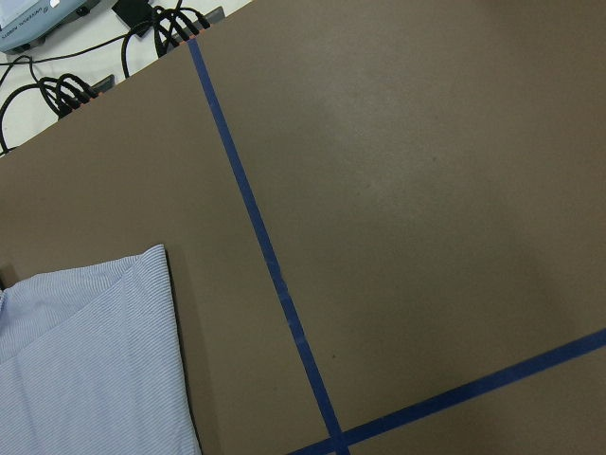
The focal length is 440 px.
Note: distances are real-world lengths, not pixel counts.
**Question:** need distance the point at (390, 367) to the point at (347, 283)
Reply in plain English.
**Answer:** About 2.8in apart.

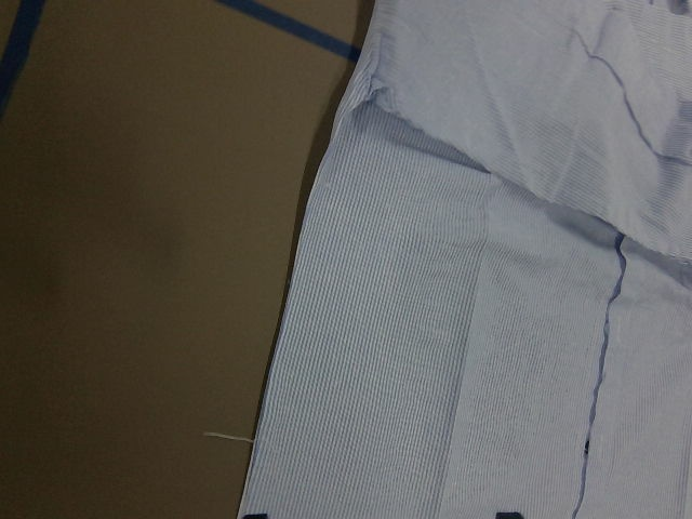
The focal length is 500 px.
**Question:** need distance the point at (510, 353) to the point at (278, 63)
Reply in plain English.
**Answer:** About 9.7in apart.

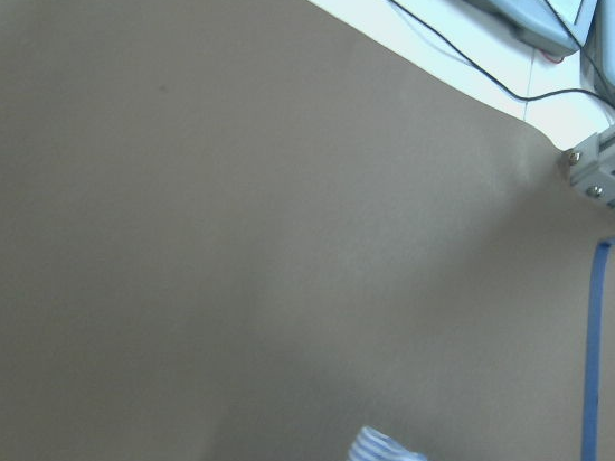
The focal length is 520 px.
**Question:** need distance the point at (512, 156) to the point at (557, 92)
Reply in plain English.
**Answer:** About 11.8in apart.

